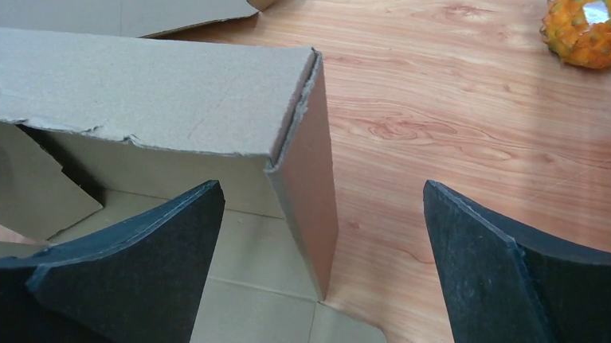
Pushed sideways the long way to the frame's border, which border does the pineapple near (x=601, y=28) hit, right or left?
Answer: left
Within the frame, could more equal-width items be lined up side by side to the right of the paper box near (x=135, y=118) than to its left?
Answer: yes
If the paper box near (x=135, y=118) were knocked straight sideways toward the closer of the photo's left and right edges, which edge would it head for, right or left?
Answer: left
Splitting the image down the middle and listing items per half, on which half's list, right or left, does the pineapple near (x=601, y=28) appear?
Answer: right
